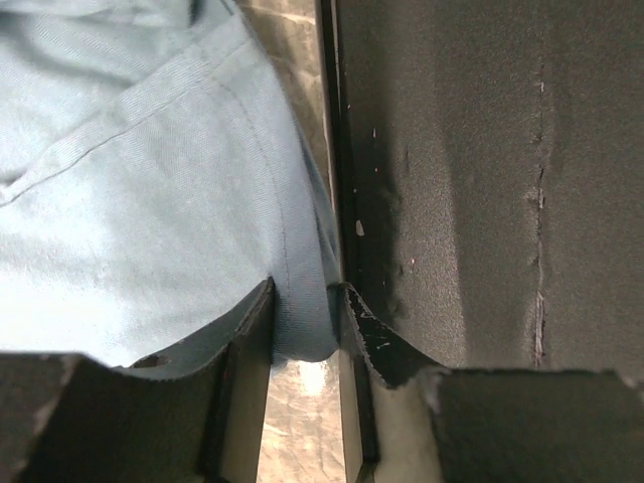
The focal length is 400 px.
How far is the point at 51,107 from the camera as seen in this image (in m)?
0.15

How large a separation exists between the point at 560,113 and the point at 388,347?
9.4cm

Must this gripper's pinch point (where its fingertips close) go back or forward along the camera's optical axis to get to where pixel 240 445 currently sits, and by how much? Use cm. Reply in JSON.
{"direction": "back", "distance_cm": 6.6}

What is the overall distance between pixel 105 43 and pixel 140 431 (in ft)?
0.47

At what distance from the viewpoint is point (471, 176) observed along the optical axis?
0.13 meters

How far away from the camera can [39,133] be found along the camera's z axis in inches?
5.97

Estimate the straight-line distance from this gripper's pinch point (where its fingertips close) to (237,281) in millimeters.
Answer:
26

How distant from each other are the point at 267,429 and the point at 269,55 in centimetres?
14.9

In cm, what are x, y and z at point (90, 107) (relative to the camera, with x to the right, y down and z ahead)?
(-8.6, -5.1, 14.6)

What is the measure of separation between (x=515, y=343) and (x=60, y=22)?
0.20m

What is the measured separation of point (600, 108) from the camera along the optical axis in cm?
12.0

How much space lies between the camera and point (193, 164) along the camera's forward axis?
14.4cm

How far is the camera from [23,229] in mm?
162

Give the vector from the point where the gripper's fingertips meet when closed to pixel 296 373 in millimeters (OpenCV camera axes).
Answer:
(-4, 35, 12)

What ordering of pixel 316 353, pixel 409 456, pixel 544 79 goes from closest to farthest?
pixel 409 456 → pixel 544 79 → pixel 316 353

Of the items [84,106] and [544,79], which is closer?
[544,79]

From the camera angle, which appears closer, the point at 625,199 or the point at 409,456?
the point at 409,456

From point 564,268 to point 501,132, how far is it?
0.05 meters

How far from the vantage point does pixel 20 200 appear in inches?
6.27

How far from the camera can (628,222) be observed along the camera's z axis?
4.95 inches

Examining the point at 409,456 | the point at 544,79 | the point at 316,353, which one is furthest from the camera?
the point at 316,353

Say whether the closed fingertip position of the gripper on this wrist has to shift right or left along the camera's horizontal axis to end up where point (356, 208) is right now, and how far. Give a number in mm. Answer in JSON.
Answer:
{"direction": "right", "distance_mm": 19}

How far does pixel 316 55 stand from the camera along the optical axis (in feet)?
0.44

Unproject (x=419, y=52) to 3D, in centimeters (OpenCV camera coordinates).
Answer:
(3.1, -6.1, 12.5)

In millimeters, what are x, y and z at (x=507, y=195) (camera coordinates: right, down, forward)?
(61, -16, 129)

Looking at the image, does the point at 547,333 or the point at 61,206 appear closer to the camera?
the point at 547,333

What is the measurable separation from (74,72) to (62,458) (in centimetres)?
15.5
